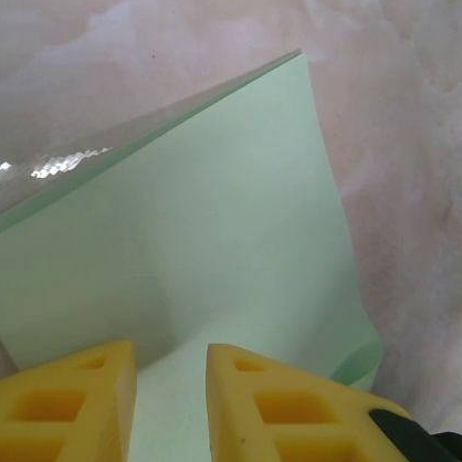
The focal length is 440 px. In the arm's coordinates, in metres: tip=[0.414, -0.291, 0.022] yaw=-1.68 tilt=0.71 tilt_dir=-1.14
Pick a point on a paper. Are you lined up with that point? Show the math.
Paper: at (202, 235)
Where the gripper would land, going straight down: (161, 355)
Error right in the picture ≈ 0.010 m
Error up in the picture ≈ 0.026 m
Picture right, in the arm's axes = (cos(yaw), sin(yaw)) = (cos(-1.68), sin(-1.68)) = (-0.109, -0.994)
Picture up, in the arm's axes = (-sin(yaw), cos(yaw)) = (0.994, -0.109)
Move = error right × picture right + error up × picture up = 0.010 × (-0.109, -0.994) + 0.026 × (0.994, -0.109) = (0.025, -0.013) m
Target = tip + move = (0.414, -0.291) + (0.025, -0.013) = (0.439, -0.304) m
Length of the move = √(0.025² + (-0.013)²) = 0.028 m
Lined up (within 0.02 m)? 0.028 ≥ 0.02, so no
